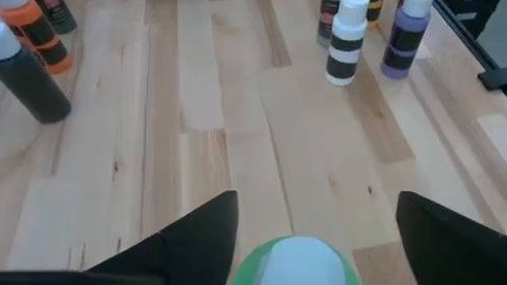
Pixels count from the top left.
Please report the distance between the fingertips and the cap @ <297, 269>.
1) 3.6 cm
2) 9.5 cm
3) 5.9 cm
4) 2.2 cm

4)

